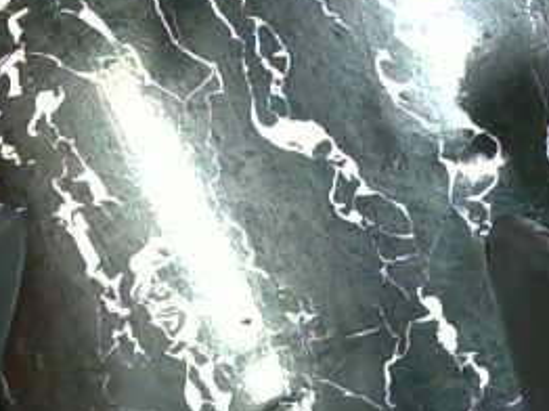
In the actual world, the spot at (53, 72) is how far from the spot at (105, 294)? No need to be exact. About 0.10 metres
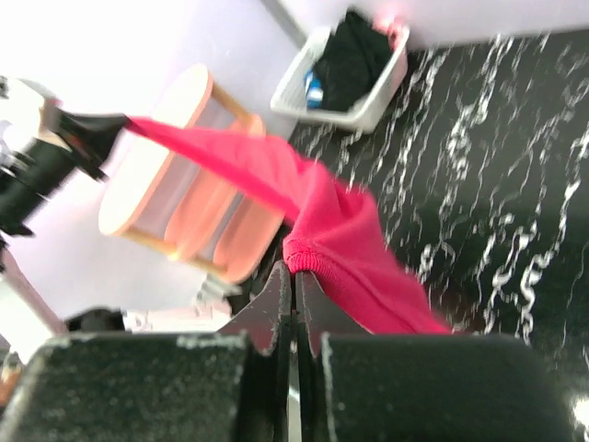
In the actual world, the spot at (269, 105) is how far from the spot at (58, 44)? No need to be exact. About 0.53 metres
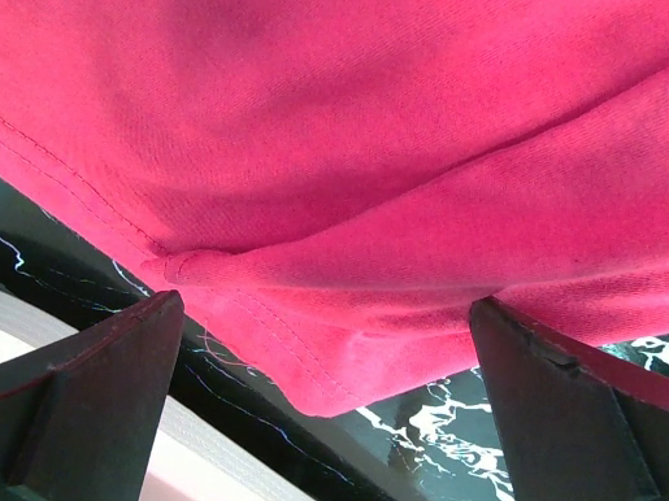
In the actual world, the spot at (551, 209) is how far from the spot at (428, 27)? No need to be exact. About 0.05 metres
